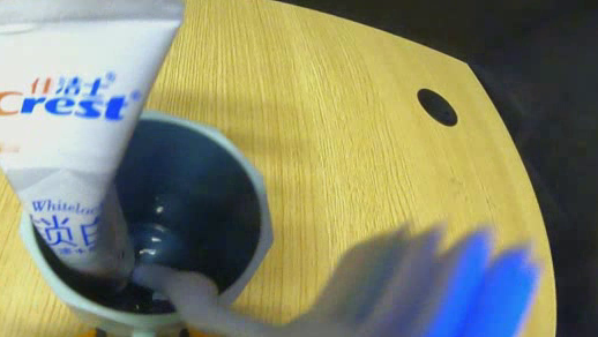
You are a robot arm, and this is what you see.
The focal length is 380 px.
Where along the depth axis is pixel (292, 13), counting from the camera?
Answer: 44.6 cm
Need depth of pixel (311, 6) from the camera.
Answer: 44.2 cm
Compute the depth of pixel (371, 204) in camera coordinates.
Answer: 33.1 cm
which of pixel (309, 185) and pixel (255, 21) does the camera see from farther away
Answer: Pixel (255, 21)
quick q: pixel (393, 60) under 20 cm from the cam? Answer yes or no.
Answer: No
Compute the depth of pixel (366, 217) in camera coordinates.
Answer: 31.9 cm
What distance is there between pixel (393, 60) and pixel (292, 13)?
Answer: 15.5 cm
